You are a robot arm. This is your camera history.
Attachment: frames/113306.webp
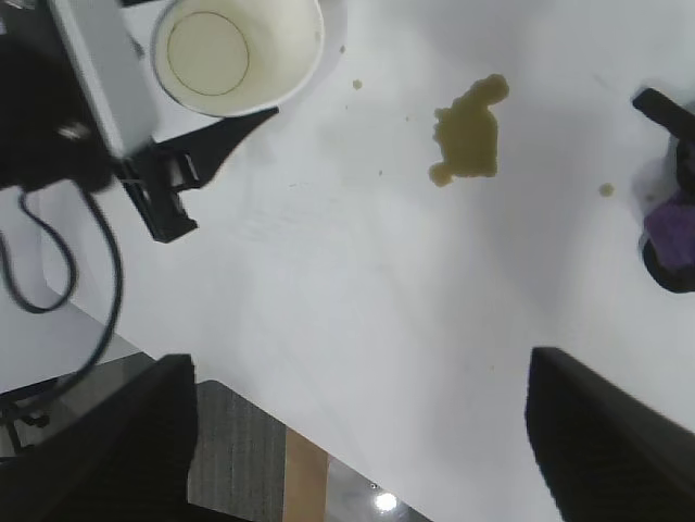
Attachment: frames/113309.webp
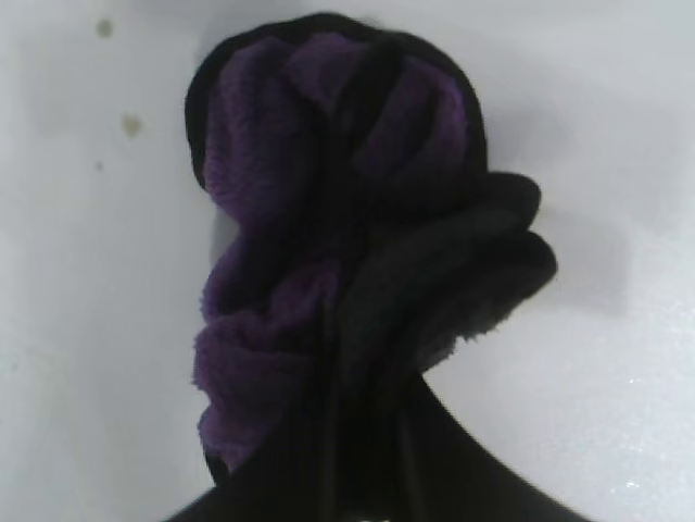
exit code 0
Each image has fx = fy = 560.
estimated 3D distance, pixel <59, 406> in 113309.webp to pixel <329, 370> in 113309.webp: 5.3 inches.
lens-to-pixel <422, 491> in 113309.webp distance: 2.7 inches.
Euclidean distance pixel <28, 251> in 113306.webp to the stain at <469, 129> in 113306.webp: 28.6 inches.
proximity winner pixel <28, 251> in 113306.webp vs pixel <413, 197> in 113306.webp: Pixel <413, 197> in 113306.webp.
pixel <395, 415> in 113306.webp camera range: 15.6 inches.
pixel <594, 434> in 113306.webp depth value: 3.6 inches.
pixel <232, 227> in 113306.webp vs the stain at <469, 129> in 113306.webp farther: Pixel <232, 227> in 113306.webp.
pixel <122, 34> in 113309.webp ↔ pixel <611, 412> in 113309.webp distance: 7.1 inches.
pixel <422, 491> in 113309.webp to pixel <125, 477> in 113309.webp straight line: 6.3 inches.
